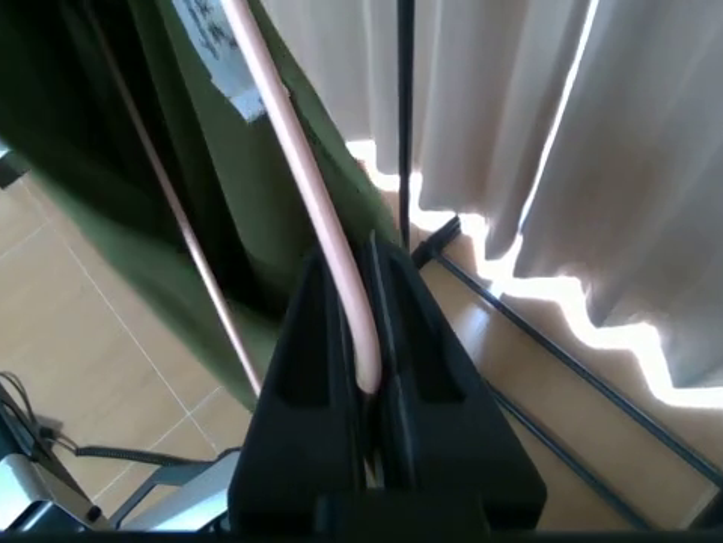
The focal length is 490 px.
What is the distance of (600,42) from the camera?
66.9 centimetres

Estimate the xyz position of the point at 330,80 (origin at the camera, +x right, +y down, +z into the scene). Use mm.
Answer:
(-78, -479, 1244)

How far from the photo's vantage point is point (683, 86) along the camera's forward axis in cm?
64.6

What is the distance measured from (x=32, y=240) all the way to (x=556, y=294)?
1.502 metres

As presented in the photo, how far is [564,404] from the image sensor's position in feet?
3.518

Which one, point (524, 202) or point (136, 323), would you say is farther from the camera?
point (136, 323)

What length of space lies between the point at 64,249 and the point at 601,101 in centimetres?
142.5

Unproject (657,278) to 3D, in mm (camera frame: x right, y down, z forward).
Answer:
(521, 12, 918)

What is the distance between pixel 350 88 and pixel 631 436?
38.30 inches

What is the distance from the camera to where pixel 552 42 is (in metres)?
0.726

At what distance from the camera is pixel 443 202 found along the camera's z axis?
1273 millimetres

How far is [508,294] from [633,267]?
0.323 metres

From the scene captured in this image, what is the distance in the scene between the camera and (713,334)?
2.947 ft

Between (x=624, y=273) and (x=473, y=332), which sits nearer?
(x=624, y=273)

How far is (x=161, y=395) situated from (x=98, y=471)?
0.717 feet

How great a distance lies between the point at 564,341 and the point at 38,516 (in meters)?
1.042

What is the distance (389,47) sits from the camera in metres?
0.995

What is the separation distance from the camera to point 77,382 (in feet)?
4.012

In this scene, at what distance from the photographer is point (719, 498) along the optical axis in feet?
3.122

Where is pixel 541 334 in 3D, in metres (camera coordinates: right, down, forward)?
(0.402, 0.141, 1.148)

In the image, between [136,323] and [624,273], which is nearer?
[624,273]
